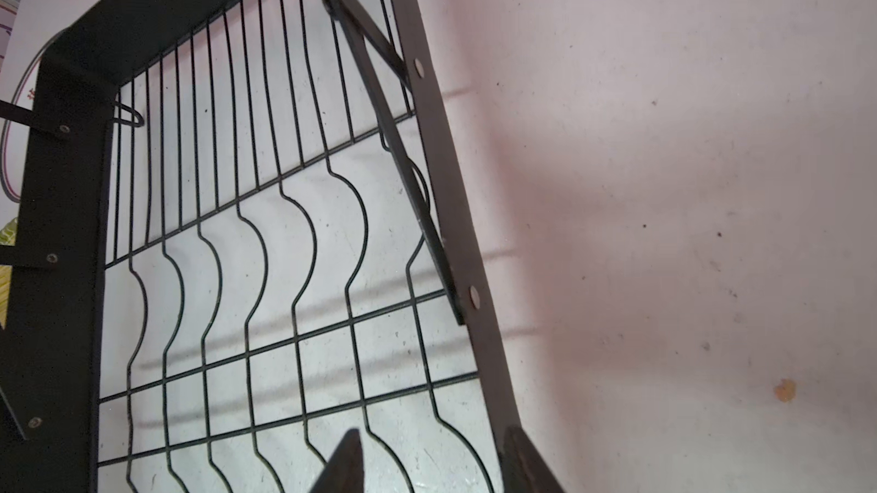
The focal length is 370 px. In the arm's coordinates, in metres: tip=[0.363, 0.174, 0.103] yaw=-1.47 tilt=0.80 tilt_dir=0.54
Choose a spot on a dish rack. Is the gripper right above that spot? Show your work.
Dish rack: pixel (248, 294)
Where the gripper would land: (497, 397)
Offset right in the picture ≈ -0.144 m
Offset up in the picture ≈ 0.049 m
Picture right, in the arm's axes = (cos(yaw), sin(yaw)) = (cos(-1.47), sin(-1.47)) = (0.101, -0.995)
Picture up, in the arm's axes = (-sin(yaw), cos(yaw)) = (0.995, 0.101)
Move = offset right × picture right + offset up × picture up = -0.144 × (0.101, -0.995) + 0.049 × (0.995, 0.101) = (0.034, 0.148) m
New position = tip + move = (0.363, 0.174) + (0.034, 0.148) = (0.397, 0.322) m
Length of the move = √(0.034² + 0.148²) = 0.152 m
Lined up (within 0.02 m)? 0.152 ≥ 0.02, so no
